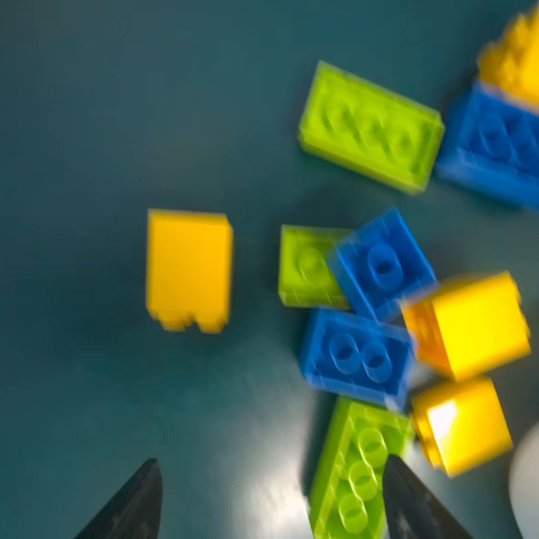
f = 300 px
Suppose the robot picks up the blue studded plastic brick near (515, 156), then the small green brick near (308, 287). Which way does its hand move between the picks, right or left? Left
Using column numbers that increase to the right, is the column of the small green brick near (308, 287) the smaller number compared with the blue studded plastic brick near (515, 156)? Yes
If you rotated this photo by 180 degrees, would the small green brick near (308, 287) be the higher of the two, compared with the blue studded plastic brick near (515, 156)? Yes
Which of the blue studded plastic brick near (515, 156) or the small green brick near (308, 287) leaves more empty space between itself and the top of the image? The small green brick
